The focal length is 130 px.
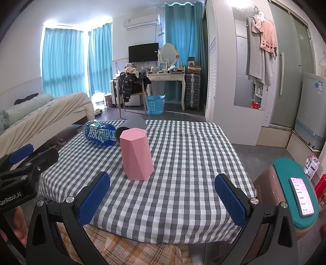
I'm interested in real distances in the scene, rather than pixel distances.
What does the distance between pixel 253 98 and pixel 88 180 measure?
1456 millimetres

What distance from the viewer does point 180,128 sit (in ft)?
1.51

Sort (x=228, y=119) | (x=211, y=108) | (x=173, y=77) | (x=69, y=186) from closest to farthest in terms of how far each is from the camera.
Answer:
(x=69, y=186) < (x=228, y=119) < (x=211, y=108) < (x=173, y=77)

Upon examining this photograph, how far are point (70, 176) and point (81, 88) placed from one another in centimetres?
367.7

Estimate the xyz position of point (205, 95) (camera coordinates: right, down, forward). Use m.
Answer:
(0.800, -0.789, 2.226)

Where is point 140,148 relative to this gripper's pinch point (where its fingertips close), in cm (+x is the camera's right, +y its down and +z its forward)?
(-4.3, -1.5, 9.4)

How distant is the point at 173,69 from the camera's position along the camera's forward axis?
2.14m

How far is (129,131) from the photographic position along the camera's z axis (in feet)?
0.78

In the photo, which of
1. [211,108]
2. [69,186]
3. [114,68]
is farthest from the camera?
[114,68]

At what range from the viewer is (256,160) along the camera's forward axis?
1007 millimetres

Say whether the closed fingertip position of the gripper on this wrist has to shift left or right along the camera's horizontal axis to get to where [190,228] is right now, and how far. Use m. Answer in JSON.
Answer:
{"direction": "right", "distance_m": 0.043}

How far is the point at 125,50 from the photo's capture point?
2431 mm

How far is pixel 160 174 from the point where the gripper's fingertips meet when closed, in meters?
0.14

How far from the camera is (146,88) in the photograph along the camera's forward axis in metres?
2.33

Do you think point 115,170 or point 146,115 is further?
point 146,115

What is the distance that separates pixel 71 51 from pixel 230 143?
3.89 meters

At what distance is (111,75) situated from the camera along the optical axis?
2.91 meters

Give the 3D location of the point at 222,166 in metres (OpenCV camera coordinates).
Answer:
(0.146, 0.073, 0.276)

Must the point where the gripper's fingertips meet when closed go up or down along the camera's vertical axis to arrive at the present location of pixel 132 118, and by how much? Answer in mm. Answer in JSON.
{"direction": "up", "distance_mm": 93}

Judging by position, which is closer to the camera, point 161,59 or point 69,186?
point 69,186

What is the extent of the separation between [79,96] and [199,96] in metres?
1.99

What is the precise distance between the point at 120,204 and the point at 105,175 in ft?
0.44

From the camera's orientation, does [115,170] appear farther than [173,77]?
No

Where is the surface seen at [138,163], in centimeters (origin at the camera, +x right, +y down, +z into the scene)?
(-4.7, 5.1, 23.1)

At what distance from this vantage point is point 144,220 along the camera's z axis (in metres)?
0.17

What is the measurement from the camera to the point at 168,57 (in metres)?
2.26

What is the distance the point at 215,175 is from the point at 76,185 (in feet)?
1.03
